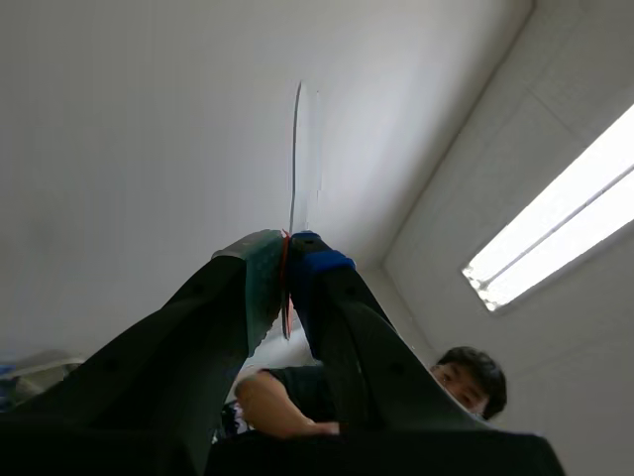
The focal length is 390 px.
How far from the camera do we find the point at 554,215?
4.782 feet

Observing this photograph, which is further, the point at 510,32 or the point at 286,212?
the point at 286,212

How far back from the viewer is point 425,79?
1404 millimetres

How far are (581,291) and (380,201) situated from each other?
97.7 cm

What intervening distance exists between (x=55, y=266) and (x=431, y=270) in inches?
72.96

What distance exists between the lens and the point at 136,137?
1.088 m

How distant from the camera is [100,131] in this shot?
1.024 m

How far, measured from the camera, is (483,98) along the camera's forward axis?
1591 mm

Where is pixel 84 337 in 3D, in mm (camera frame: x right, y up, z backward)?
(-1137, -485, -1825)

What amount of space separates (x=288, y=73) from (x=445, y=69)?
0.619 meters

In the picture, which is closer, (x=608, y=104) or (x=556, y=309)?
(x=608, y=104)

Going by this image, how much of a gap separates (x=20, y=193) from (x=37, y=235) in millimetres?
195

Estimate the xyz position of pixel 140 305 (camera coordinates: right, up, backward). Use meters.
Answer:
(-0.871, -0.334, -1.833)

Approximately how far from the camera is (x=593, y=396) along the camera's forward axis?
1.538 metres

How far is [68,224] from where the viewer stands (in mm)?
1236

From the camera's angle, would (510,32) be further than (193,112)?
Yes

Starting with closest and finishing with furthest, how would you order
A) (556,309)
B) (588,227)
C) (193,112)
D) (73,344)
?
(193,112), (588,227), (556,309), (73,344)

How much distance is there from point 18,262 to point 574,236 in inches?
76.31

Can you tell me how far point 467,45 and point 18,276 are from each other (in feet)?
5.748

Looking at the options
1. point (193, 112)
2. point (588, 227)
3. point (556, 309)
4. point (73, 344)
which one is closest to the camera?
point (193, 112)

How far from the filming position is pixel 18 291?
1372 millimetres

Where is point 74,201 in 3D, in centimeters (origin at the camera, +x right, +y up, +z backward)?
(-76.1, 10.4, -117.4)

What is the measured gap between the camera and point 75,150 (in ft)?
3.403
